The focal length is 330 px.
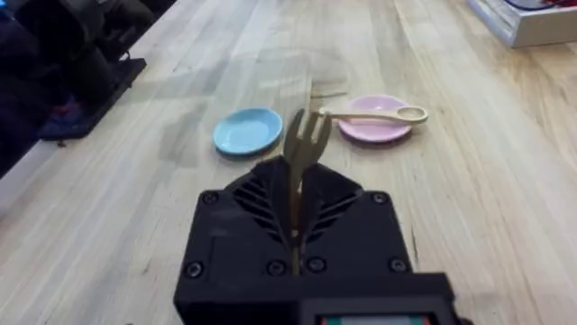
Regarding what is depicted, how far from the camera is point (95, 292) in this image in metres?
0.250

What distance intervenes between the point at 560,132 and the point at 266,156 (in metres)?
0.283

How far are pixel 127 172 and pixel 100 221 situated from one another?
0.069 metres

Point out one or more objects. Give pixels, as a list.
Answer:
- pale wooden fork [305,137]

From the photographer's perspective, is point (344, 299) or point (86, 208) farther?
point (86, 208)

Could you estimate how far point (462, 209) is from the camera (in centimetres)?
25.9

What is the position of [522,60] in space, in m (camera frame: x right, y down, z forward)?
(0.296, -0.126, 0.424)

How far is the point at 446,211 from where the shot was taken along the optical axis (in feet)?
0.853

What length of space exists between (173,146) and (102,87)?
0.539 feet

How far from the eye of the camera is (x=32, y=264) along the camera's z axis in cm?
28.1

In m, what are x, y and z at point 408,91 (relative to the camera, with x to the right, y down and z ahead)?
(0.144, -0.082, 0.407)

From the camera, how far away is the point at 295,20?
0.691m

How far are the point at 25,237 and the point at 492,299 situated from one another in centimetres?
38.8

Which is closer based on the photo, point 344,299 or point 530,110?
point 344,299

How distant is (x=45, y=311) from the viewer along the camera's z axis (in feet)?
0.801

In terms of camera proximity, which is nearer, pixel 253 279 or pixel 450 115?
pixel 253 279

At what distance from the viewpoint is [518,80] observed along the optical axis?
389 mm

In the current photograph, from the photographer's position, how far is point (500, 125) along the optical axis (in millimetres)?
331
